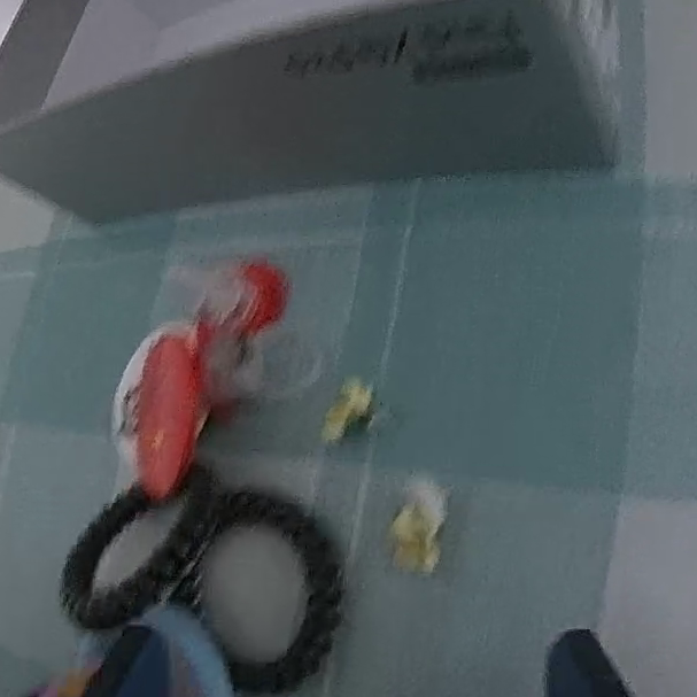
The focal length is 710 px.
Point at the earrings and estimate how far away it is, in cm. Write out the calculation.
Position in the image: (419, 533)
Opposite edges: (410, 571), (423, 480)
Apparent size = √((423 − 410)² + (571 − 480)²) = 92 px
Real size ≈ 2.0 cm
Depth = focal length × real size ÷ apparent size = 710 × 2.0 ÷ 92 = 15.4 cm
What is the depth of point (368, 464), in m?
0.162
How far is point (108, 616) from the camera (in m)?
0.153
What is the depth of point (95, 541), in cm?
17.5
